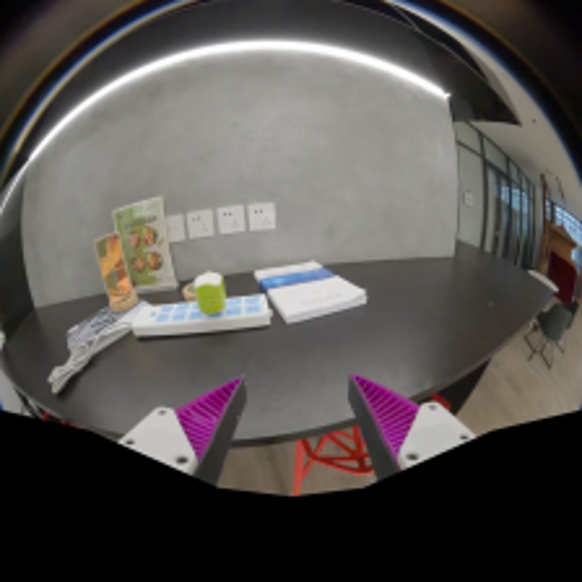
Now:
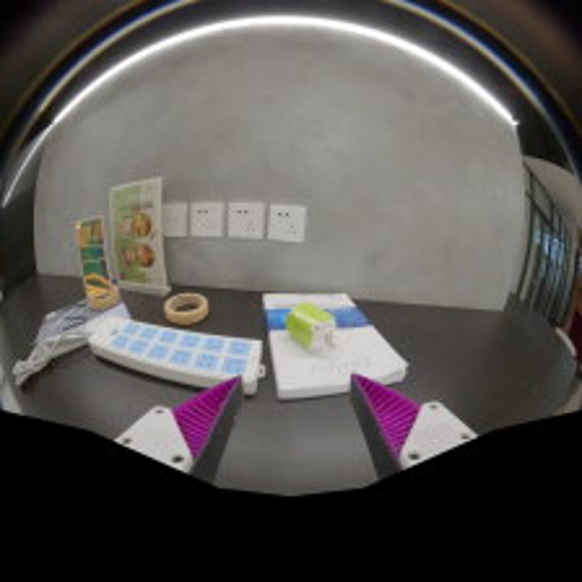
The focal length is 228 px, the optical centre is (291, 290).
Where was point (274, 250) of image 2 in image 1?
[255, 238]
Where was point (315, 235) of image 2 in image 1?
[284, 221]
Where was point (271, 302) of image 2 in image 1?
[261, 275]
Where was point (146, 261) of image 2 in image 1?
[156, 265]
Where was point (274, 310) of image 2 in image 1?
[265, 279]
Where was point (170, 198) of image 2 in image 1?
[168, 212]
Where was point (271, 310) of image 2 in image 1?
[263, 279]
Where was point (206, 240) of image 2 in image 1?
[202, 239]
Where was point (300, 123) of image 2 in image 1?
[260, 140]
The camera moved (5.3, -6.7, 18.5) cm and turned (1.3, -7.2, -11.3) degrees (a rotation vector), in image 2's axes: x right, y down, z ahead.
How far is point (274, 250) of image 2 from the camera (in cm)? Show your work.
Same point in image 1: (255, 238)
Lens distortion: small
Corrected for the turn = (255, 238) rotated by (-1.3, 7.2, 11.3) degrees = (294, 241)
Shift in x = 294 − 274 = 20 px
Pixels from centre = 294 − 291 = 3 px
Depth = (focal length × move right − pixels from centre × move ahead) / shift = (228 × 5.3 − 3 × 18.5) / 20 = (1208.4 − 55.5) / 20 = 1152.9 / 20 = 57.6 cm
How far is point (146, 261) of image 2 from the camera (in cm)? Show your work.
Same point in image 1: (156, 265)
Lens distortion: too large to triangulate
Depth by eye ≈ 52.3 cm
